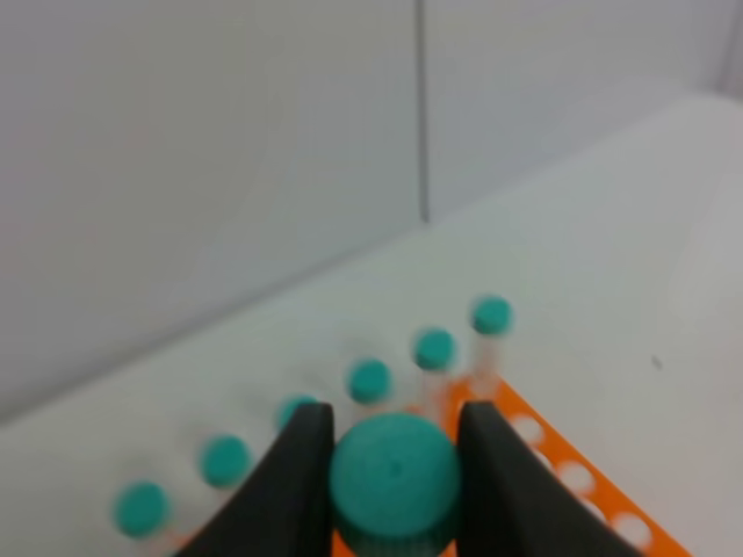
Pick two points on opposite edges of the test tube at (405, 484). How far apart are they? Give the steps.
Physical span ~ 2.0 cm
Endpoints: (329, 484), (460, 484)
Span in the image = 460 - 329 = 131 px
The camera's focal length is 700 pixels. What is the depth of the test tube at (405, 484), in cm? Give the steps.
Depth = focal length * physical span / span in the image = 700 * 2.0 / 131 = 10.7 cm
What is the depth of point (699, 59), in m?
0.706
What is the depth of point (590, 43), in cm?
59.0
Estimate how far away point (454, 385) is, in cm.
38.1
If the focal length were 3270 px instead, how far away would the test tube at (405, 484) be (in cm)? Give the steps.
Depth = focal length * physical span / span in the image = 3270 * 2.0 / 131 = 49.9 cm
